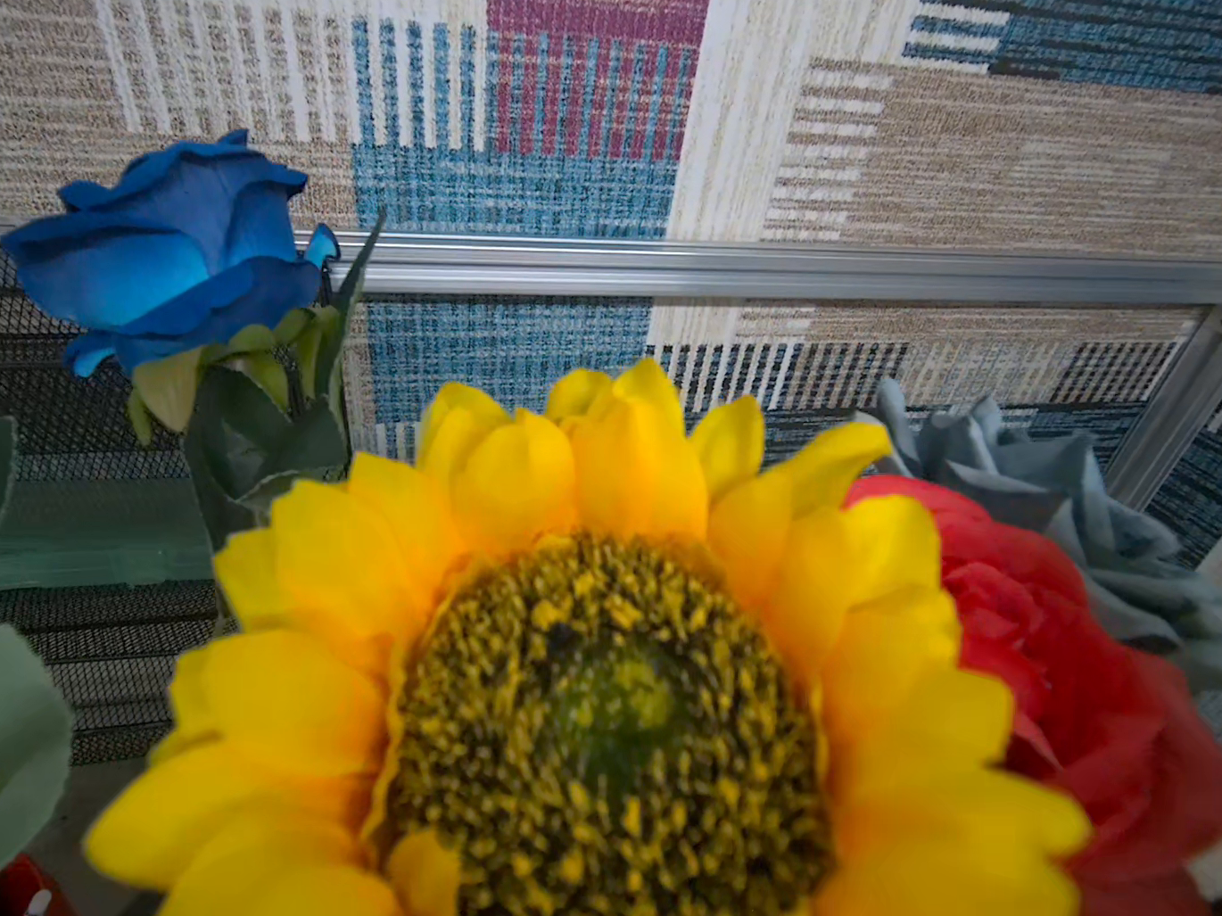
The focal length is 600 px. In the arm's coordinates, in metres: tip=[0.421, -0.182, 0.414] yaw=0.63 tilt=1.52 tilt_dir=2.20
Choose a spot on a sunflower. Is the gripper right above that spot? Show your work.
Sunflower: pixel (611, 718)
Spot straight below the gripper: (559, 788)
Offset right in the image ~ 0.004 m
Offset up in the image ~ -0.009 m (measured parallel to the ground, though from here the point appears above the landing spot)
Image right, in the arm's axes = (cos(yaw), sin(yaw)) = (cos(0.63), sin(0.63)) = (0.808, 0.589)
Image up, in the arm's axes = (-sin(yaw), cos(yaw)) = (-0.589, 0.808)
Move = offset right * image right + offset up * image up = 0.004 * (0.808, 0.589) + (-0.009) * (-0.589, 0.808) = (0.009, -0.005) m
Target = tip + move = (0.421, -0.182) + (0.009, -0.005) = (0.430, -0.187) m
Length of the move = sqrt(0.009**2 + (-0.005)**2) = 0.010 m
Lined up (within 0.02 m)? 0.010 < 0.02, so yes
